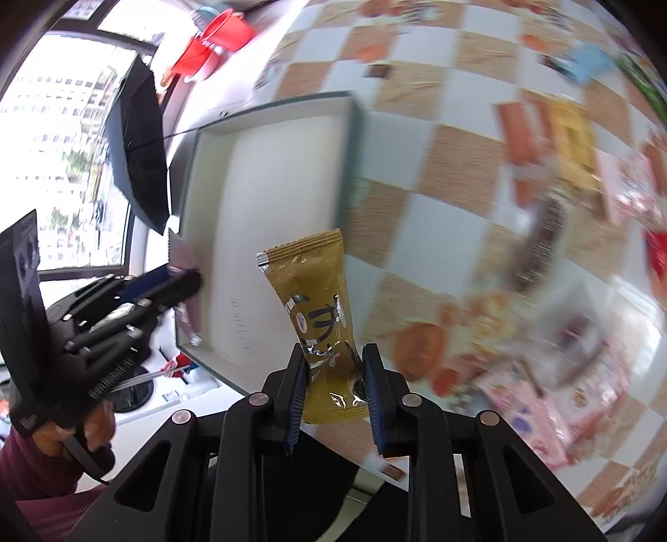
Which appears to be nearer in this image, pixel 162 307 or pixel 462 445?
pixel 462 445

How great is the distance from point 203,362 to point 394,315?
23.1 cm

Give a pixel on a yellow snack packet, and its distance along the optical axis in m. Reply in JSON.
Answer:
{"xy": [317, 309], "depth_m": 0.101}

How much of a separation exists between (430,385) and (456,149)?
0.595ft

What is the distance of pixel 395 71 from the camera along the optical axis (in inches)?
6.62

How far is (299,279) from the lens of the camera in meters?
0.10

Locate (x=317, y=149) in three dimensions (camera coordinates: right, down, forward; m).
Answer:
(-0.016, -0.120, 0.207)

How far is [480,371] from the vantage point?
161mm

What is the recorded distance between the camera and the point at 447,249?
16.9 cm

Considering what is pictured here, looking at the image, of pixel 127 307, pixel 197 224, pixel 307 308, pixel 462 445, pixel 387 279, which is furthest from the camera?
pixel 197 224

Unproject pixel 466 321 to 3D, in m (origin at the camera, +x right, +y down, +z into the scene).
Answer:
(0.093, 0.026, 0.166)

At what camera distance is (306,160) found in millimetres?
213

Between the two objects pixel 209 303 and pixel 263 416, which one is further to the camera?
pixel 209 303

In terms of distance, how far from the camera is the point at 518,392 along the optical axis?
0.14m

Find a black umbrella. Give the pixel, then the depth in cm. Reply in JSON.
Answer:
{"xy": [137, 149], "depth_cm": 87.7}

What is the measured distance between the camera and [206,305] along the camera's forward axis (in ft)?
0.95

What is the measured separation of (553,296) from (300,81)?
0.31 m

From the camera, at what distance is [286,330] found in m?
0.23

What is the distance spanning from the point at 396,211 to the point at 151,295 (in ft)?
0.60
